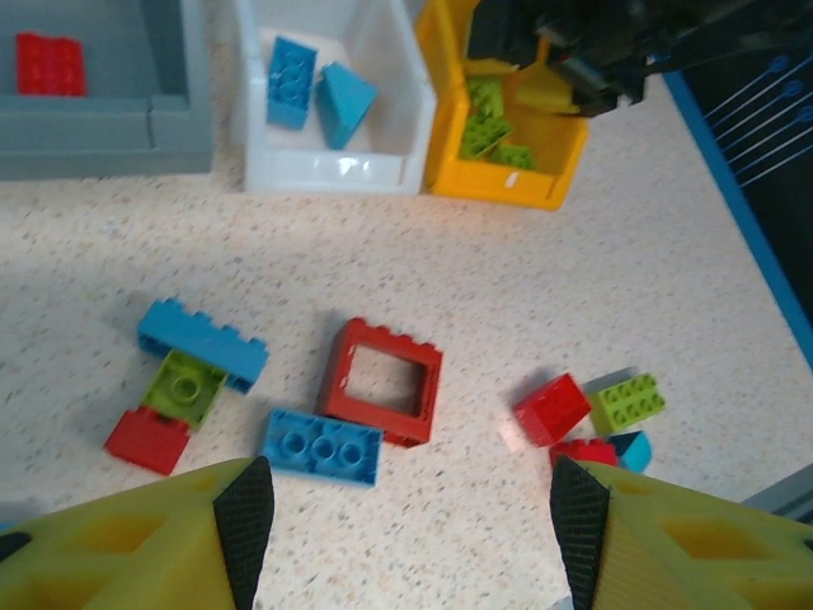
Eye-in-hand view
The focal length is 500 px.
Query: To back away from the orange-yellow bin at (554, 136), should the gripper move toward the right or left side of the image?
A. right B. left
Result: B
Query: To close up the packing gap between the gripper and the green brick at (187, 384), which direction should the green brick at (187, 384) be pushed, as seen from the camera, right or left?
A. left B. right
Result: B
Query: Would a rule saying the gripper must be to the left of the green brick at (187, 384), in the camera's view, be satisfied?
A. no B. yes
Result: A
